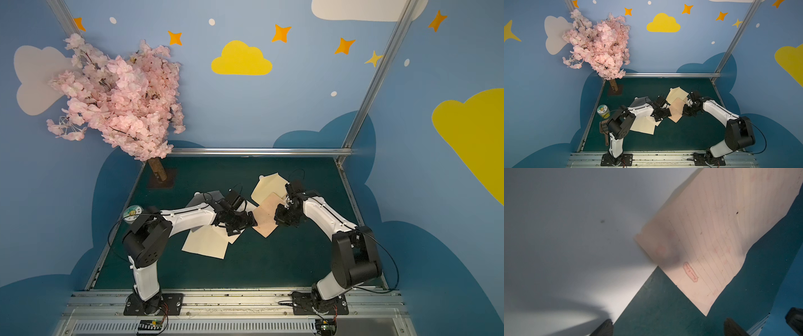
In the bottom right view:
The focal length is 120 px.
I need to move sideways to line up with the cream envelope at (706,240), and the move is 0.039 m to the right.
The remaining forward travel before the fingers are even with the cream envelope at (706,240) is 0.053 m.
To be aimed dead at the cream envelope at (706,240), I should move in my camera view up.
